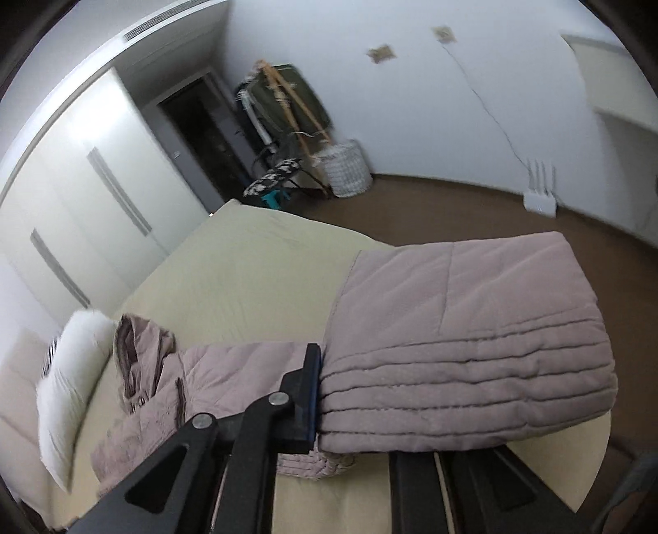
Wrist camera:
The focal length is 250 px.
Between the spot at (409, 91) and the white basket at (350, 168), which is at greater depth? Use a full sentence. Comparing the white basket at (350, 168) and the spot at (409, 91), the more distant object is the white basket at (350, 168).
Find which of the spot at (274, 153) and the clothes rack at (287, 107) lies farther from the camera. Use a full sentence. Of the spot at (274, 153) and the clothes rack at (287, 107), the one sitting further away is the spot at (274, 153).
please estimate depth for the spot at (139, 208)
Use a full sentence. The spot at (139, 208) lies at roughly 1.56 meters from the camera.
